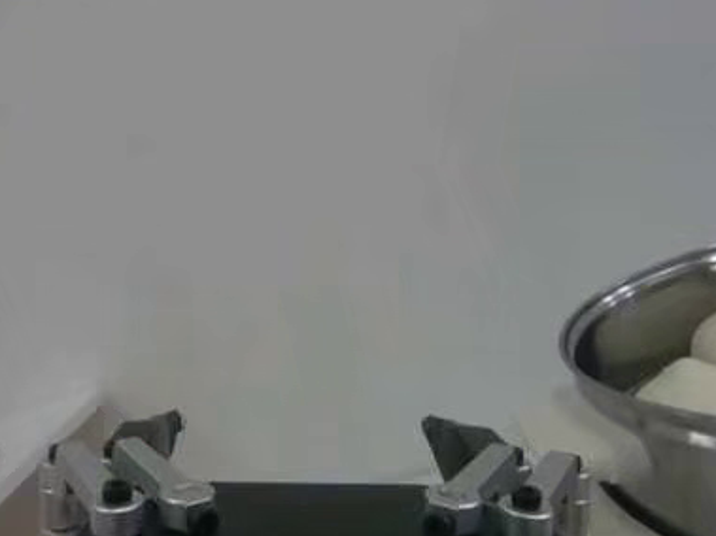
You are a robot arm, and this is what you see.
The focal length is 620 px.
<question>depth of the surface at (696, 306)
(in meters) Roughly is fine. Tell me briefly.</question>
<answer>Maybe 0.45 metres.</answer>
<question>Let me know the depth of the surface at (512, 395). (in meters) Roughly is fine. Tell me briefly.</question>
<answer>The surface at (512, 395) sits about 0.71 metres away.</answer>
<question>distance from the surface at (677, 250) to the surface at (696, 306)? (in meters) Roughly is fine. Tell me briefly.</question>
<answer>Looks like 0.24 metres.</answer>
